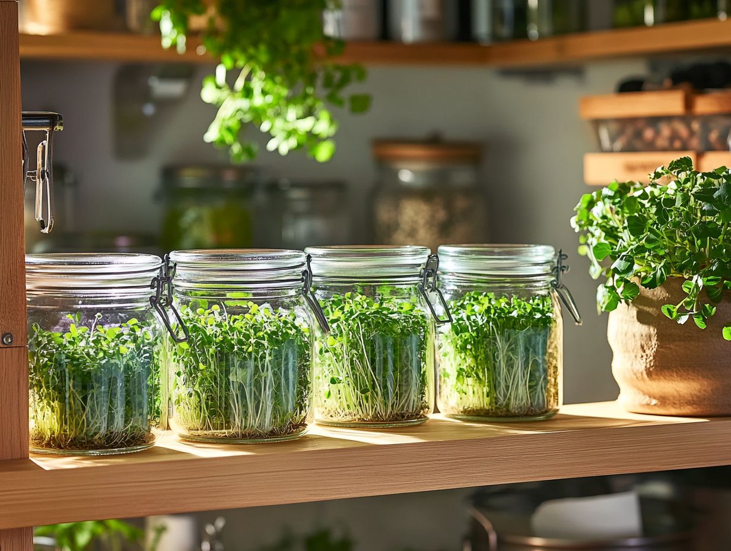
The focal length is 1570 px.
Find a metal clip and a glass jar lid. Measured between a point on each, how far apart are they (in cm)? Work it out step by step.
Metal clip: pixel (41, 163), depth ≈ 111.7 cm
Glass jar lid: pixel (238, 266), depth ≈ 112.5 cm
Gap in the image plane ≈ 15.7 cm
Depth gap = 112.5 − 111.7 = 0.8 cm
Total distance = √(gap in the image plane² + depth gap²) = √(15.7² + 0.8²) = 15.7 cm
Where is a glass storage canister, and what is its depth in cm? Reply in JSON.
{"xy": [94, 353], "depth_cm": 107.5}
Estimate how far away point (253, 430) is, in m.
1.11
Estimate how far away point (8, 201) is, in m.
1.06
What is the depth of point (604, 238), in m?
1.23
